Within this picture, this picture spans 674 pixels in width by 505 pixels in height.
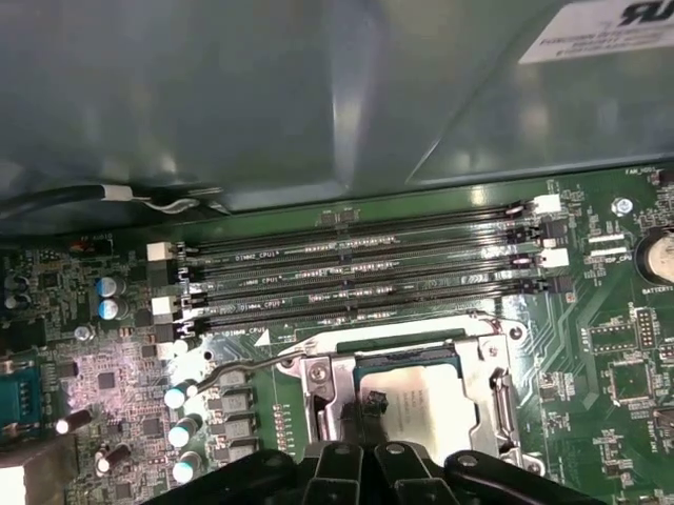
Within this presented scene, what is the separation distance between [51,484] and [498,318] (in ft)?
0.611

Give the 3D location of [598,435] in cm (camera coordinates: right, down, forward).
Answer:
(10.9, 7.4, 17.1)

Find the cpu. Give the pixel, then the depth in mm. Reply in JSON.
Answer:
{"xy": [421, 404], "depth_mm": 164}

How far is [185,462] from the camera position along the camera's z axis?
0.164m

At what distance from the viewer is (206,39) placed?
62 mm

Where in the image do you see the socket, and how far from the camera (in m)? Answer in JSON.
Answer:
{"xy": [504, 400], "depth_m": 0.166}

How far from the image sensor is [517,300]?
174 millimetres

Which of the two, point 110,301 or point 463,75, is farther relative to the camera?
point 110,301

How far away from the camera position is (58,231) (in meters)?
0.169

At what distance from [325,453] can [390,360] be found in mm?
66

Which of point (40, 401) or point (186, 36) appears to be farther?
point (40, 401)

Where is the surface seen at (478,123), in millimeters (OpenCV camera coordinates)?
(37, -35, 106)

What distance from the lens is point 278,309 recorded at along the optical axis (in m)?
0.173

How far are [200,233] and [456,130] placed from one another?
11.2 centimetres

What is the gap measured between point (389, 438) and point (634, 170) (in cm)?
15.3

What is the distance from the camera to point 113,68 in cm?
6.7

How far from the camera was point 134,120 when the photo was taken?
8.7cm

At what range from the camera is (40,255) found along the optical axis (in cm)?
17.5
